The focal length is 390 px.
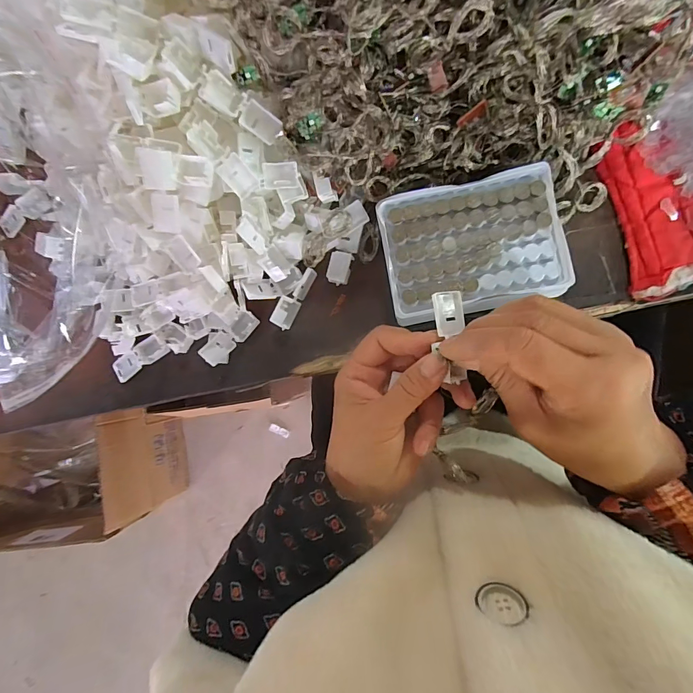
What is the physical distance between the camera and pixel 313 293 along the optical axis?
0.343 m

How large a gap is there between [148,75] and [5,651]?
5.307 feet

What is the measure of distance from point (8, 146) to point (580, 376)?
1.718 ft

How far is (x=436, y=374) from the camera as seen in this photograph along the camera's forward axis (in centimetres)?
23.7

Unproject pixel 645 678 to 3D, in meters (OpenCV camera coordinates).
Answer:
(0.115, 0.128, 0.152)

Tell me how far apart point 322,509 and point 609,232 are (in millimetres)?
303

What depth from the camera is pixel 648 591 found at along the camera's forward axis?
17.9 centimetres

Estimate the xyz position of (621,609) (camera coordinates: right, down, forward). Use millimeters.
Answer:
(121, 116, 173)

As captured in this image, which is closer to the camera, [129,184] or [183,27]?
[183,27]

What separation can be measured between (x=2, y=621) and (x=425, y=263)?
1615 mm

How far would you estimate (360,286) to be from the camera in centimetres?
33.8

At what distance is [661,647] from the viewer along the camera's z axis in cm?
15.7

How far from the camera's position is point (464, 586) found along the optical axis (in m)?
0.210

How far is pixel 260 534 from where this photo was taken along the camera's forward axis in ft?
0.930

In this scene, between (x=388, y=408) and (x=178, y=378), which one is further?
(x=178, y=378)

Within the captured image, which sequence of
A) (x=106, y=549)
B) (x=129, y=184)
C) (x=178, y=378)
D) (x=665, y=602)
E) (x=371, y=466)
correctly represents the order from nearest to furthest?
1. (x=665, y=602)
2. (x=371, y=466)
3. (x=129, y=184)
4. (x=178, y=378)
5. (x=106, y=549)

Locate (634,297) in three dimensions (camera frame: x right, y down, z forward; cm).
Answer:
(22.4, -3.8, 30.6)

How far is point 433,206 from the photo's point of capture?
298 mm

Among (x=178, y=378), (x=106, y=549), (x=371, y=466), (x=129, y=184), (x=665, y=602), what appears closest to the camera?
(x=665, y=602)

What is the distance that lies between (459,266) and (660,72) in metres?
0.190

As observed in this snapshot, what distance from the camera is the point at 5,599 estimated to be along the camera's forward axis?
3.811 ft

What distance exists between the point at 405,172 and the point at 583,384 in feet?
0.714

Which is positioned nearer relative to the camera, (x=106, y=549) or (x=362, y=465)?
(x=362, y=465)
